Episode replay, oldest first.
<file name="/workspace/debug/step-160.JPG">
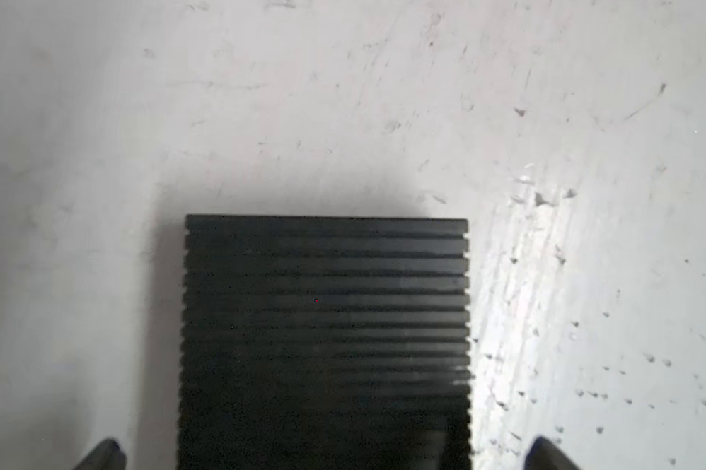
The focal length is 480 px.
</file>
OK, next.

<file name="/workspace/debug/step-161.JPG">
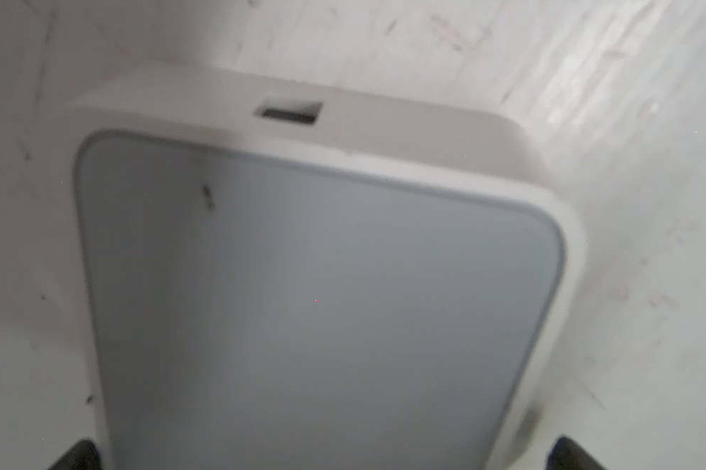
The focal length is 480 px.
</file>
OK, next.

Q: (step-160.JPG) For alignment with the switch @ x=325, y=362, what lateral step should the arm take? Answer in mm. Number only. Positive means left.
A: -2
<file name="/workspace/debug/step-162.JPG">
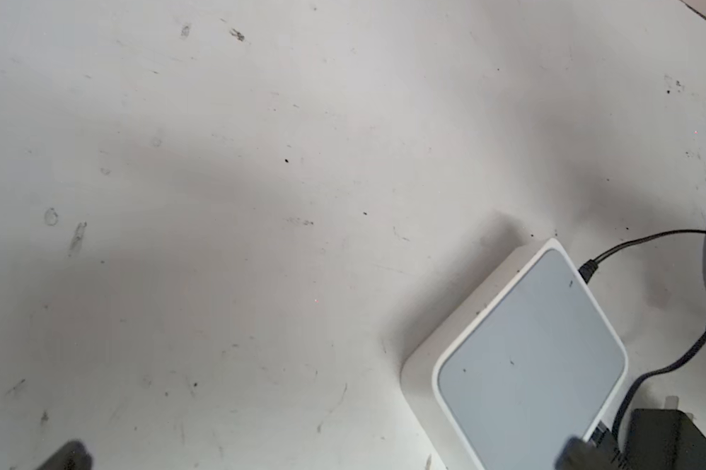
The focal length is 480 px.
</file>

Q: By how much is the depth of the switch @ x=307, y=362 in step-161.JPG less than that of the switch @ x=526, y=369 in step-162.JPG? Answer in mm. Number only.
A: 135
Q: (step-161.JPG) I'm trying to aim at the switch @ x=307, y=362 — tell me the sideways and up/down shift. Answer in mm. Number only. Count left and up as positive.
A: 1, 33
